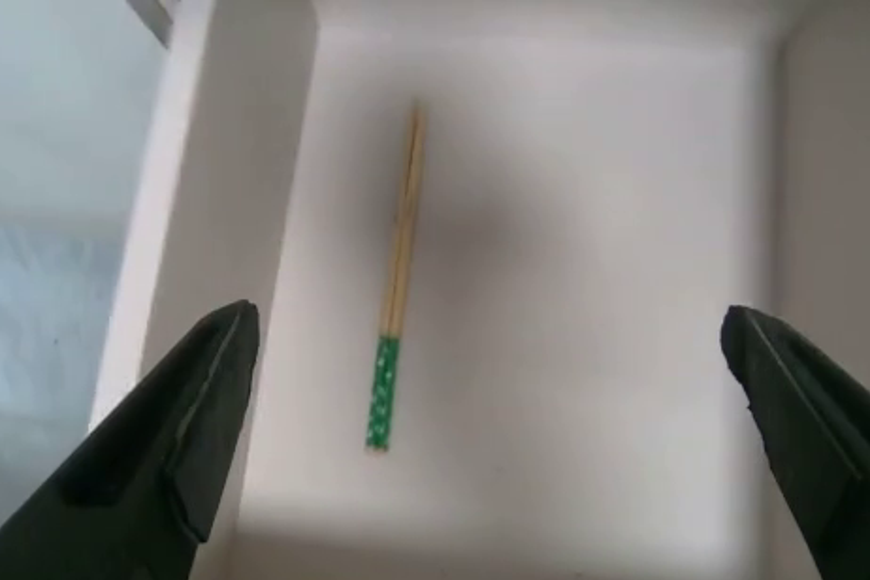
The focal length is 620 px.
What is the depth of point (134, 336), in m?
0.273
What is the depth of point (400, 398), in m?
0.396
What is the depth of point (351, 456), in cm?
39.6
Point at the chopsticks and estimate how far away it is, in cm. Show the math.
Location: (396, 283)
Edges: (375, 451), (419, 105)
Size in the image = sqrt((419 - 375)**2 + (451 - 105)**2) = 349 px
Actual size ~ 22.5 cm
Distance from the camera = focal length * actual size / size in the image = 620 * 22.5 / 349 = 40.0 cm
